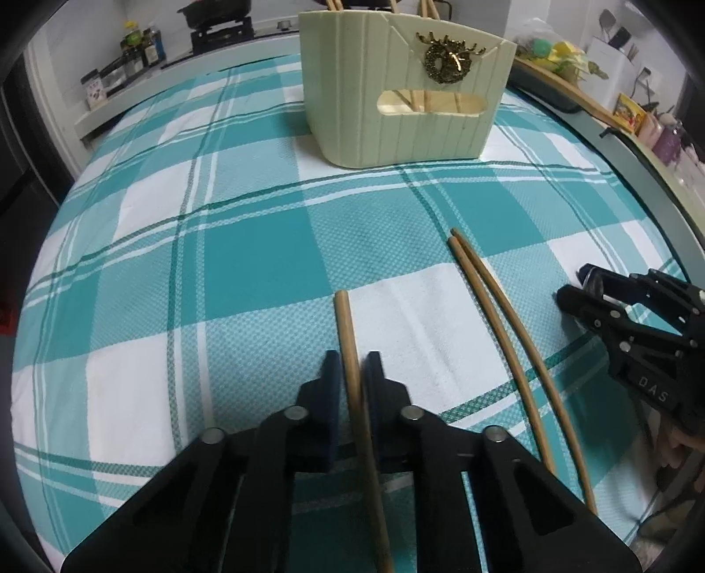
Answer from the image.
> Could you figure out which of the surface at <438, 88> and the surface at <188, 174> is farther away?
surface at <188, 174>
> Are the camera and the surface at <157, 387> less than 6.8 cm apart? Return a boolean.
False
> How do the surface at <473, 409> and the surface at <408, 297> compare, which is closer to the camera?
surface at <473, 409>
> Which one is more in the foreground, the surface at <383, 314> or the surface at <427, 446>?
surface at <427, 446>
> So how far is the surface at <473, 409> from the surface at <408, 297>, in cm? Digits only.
6.7
